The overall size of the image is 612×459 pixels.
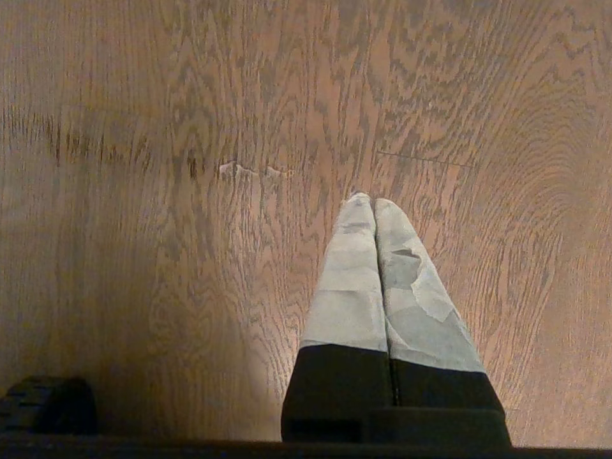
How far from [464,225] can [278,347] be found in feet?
0.958

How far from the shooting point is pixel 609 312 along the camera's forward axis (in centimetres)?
52.0

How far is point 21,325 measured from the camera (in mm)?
567

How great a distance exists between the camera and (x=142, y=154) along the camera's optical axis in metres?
0.515

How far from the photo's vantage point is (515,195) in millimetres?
500

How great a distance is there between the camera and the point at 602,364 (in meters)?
0.532

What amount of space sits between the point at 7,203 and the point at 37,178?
52 mm

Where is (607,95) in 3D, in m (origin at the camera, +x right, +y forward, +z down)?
(0.366, 0.473, -0.163)

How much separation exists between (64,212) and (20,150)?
3.47 inches

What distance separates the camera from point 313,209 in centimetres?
51.6

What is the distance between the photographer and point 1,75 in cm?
50.5

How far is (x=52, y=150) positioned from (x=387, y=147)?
1.340 feet

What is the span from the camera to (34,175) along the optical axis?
52.6 cm

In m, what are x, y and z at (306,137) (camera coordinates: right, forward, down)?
(0.001, 0.501, -0.111)

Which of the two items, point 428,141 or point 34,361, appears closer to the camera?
point 428,141

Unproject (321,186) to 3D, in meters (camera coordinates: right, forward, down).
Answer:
(0.021, 0.511, -0.053)

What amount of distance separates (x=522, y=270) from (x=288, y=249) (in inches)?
12.02

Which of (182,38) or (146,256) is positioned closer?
(182,38)

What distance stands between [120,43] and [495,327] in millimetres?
584

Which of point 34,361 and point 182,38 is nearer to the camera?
point 182,38

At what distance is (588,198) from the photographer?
496mm
